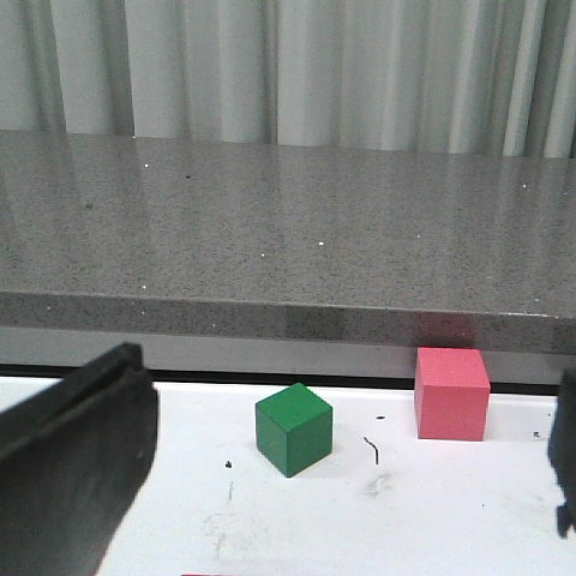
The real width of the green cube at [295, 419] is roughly 7.4 centimeters.
